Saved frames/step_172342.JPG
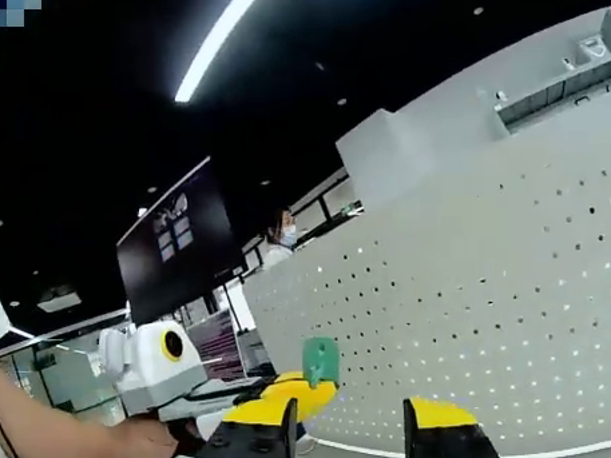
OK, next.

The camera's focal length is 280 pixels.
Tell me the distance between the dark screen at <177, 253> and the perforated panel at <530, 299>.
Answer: 86.1cm
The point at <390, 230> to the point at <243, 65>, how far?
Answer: 231.8cm
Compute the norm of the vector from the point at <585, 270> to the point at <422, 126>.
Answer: 290.9cm
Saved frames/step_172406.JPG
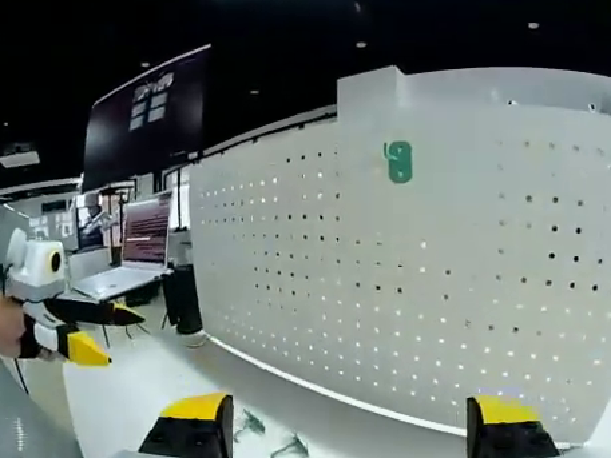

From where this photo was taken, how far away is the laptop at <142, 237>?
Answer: 84.6cm
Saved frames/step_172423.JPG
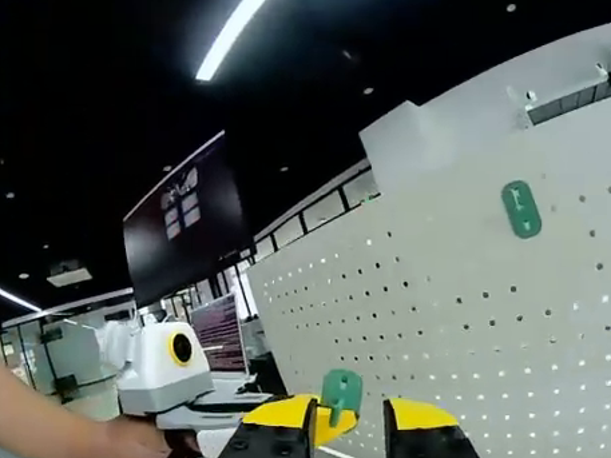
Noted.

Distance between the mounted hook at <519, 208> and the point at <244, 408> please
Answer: 25.4cm
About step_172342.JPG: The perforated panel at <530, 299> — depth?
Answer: 19.7cm
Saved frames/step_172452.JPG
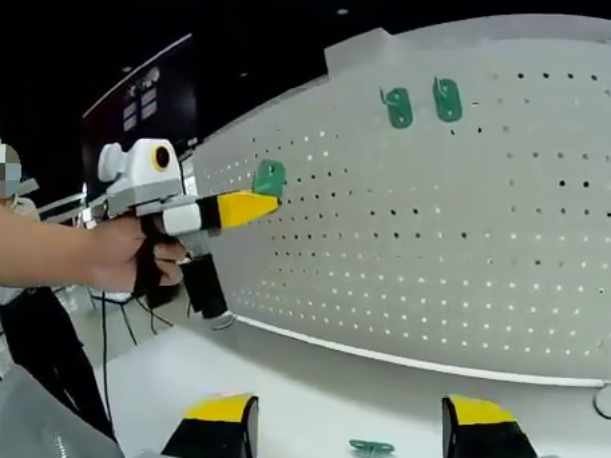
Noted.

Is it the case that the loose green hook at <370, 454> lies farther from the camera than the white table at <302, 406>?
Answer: no
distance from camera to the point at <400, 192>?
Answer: 28.9cm
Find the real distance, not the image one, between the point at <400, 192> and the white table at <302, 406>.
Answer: 27.8cm
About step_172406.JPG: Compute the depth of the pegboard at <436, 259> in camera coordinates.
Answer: 25.7cm
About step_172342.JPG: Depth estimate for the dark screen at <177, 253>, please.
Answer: 80.8cm
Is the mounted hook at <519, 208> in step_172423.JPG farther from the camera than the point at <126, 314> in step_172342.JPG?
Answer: no
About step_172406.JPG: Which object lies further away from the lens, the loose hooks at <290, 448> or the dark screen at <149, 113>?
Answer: the dark screen
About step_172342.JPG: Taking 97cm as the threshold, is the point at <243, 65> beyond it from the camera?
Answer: yes
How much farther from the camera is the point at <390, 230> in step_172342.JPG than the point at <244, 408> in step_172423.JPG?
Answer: 13.6cm
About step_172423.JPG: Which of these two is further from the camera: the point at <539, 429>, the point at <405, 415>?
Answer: the point at <539, 429>
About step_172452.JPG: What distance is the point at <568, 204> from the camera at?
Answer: 17.3cm
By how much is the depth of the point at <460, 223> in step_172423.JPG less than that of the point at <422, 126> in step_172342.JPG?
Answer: 245.0cm
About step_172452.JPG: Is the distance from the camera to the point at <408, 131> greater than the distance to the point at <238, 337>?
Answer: no
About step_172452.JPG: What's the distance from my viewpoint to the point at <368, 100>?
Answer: 28.7cm
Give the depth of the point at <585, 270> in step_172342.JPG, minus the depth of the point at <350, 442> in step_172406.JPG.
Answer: -10.5cm
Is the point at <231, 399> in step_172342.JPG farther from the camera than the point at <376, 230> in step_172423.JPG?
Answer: no
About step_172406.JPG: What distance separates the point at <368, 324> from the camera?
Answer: 31.2cm
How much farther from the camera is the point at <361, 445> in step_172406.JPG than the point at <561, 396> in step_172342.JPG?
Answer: 9.0cm
